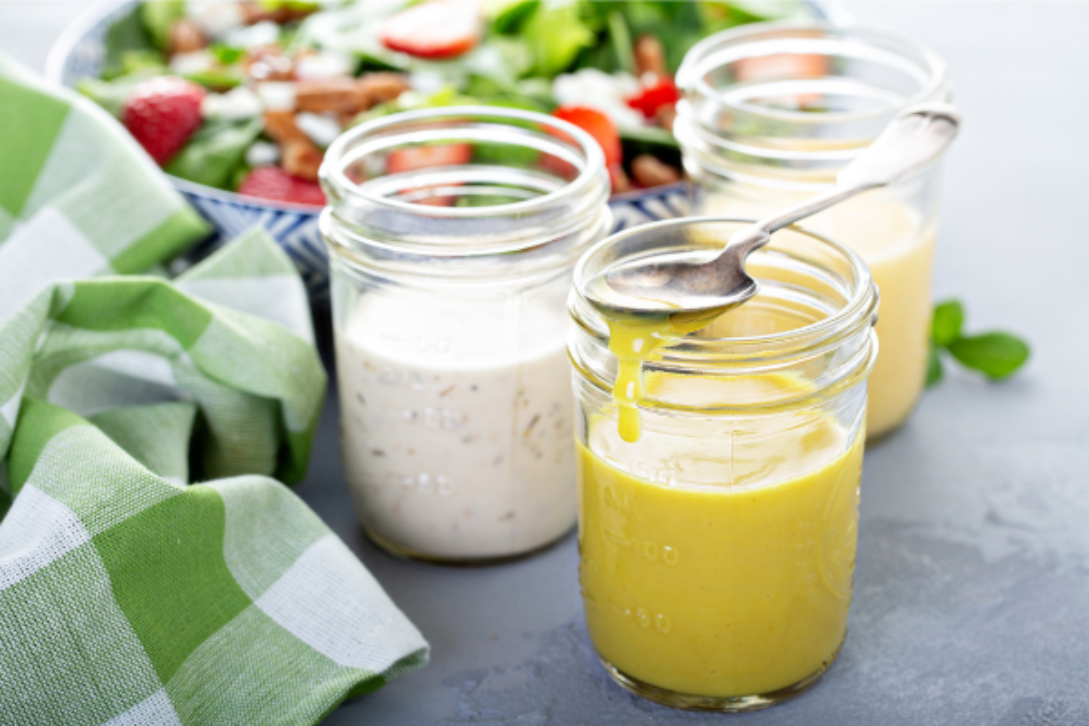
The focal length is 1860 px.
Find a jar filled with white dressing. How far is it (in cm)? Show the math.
Location: (460, 322)
Opposite edges: (456, 561), (463, 107)
Size in pixels = sqrt((463 - 456)**2 + (561 - 107)**2) = 454 px
True size ~ 11.5 cm
Depth = focal length * true size / size in pixels = 1860 * 11.5 / 454 = 47.1 cm
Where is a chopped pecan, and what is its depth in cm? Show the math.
Location: (331, 95)
Opposite edges: (296, 93), (367, 98)
Size in pixels = sqrt((367 - 296)**2 + (98 - 93)**2) = 71 px
True size ~ 2.2 cm
Depth = focal length * true size / size in pixels = 1860 * 2.2 / 71 = 57.6 cm
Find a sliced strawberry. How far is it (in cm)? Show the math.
Location: (282, 187)
Opposite edges: (244, 180), (323, 196)
Size in pixels = sqrt((323 - 244)**2 + (196 - 180)**2) = 81 px
True size ~ 2.5 cm
Depth = focal length * true size / size in pixels = 1860 * 2.5 / 81 = 57.4 cm
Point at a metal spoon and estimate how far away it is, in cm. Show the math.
Location: (728, 267)
Opposite edges: (612, 311), (957, 118)
Size in pixels = sqrt((957 - 612)**2 + (311 - 118)**2) = 395 px
True size ~ 8.8 cm
Depth = focal length * true size / size in pixels = 1860 * 8.8 / 395 = 41.4 cm
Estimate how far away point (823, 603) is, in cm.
43.3
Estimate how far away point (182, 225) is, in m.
0.524
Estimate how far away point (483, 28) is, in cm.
64.7
